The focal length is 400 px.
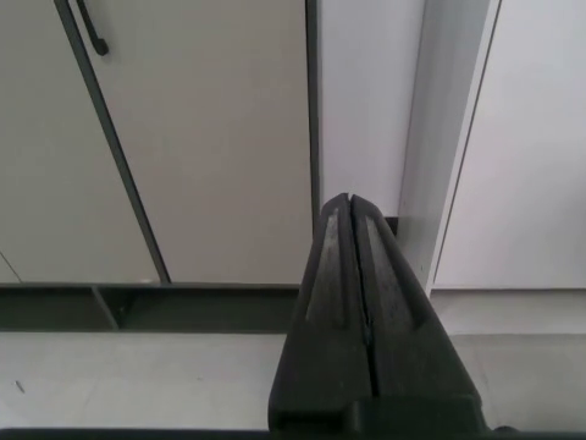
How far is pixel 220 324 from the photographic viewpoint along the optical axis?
2.376 ft

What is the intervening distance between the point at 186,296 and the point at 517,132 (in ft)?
2.000

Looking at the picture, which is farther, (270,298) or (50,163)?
(270,298)

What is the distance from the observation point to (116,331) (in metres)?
0.730

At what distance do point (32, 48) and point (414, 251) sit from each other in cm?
59.3

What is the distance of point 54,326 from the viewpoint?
29.37 inches

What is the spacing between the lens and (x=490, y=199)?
50.0 cm

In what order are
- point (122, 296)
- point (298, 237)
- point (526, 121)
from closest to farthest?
1. point (526, 121)
2. point (298, 237)
3. point (122, 296)

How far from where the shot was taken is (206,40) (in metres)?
0.413

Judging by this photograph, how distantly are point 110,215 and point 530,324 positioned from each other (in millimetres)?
696

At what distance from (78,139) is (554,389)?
772 mm

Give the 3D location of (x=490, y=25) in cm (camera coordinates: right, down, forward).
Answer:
(19.3, -19.1, 38.1)

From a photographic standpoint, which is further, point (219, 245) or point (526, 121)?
point (219, 245)

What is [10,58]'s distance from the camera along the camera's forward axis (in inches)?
17.33

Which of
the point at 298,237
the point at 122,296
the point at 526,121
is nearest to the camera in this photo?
the point at 526,121

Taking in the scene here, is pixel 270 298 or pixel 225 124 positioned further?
pixel 270 298

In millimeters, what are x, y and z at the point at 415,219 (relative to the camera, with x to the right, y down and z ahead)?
(210, -1, 673)

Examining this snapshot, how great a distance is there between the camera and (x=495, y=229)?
52.8cm

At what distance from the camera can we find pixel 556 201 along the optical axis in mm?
491

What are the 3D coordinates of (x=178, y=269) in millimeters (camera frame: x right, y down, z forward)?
(-173, 76, 619)

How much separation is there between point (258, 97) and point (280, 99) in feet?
0.079

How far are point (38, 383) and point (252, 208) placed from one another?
482 mm

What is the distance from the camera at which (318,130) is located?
46.4cm
